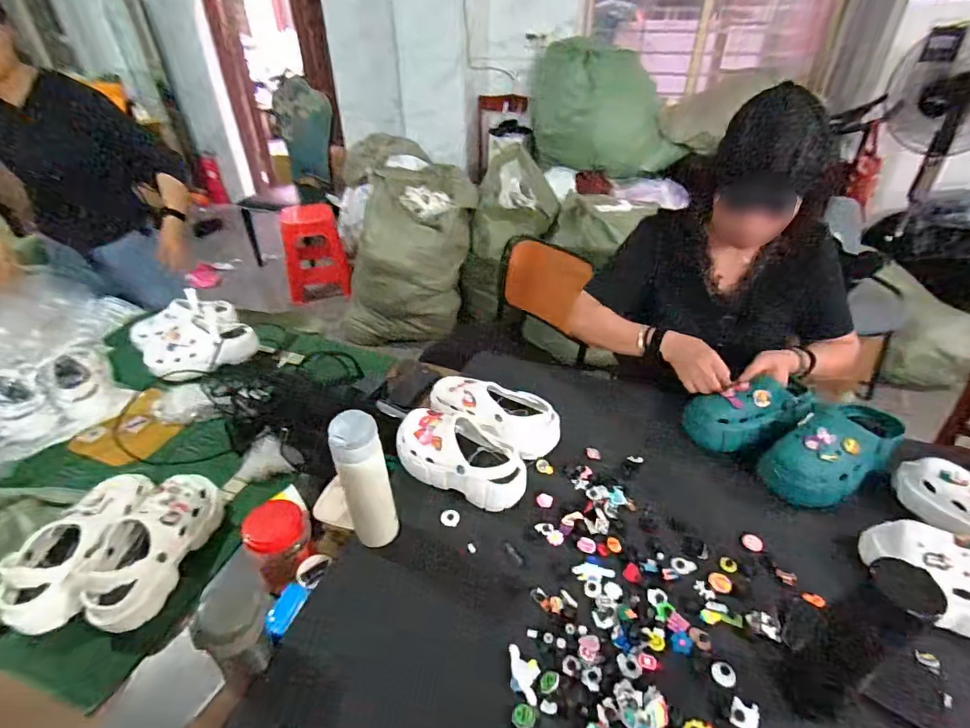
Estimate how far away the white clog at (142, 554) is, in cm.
79.0
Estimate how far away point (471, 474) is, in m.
0.75
